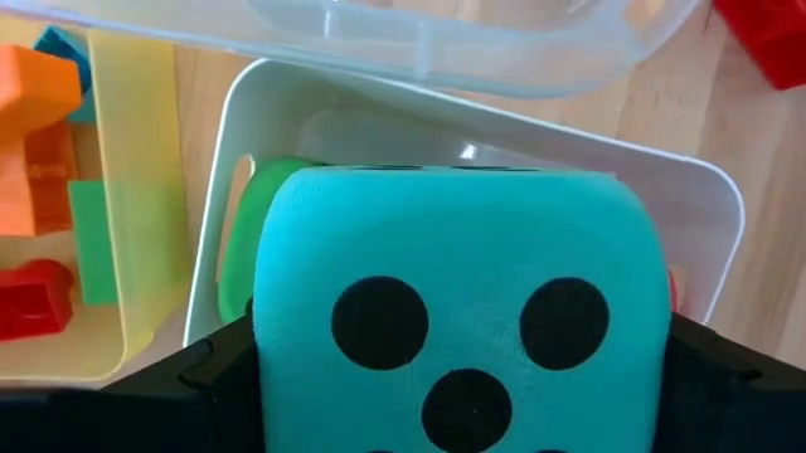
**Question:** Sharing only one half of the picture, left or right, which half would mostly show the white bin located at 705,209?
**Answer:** right

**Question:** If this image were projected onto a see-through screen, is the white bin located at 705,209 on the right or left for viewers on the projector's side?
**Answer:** right

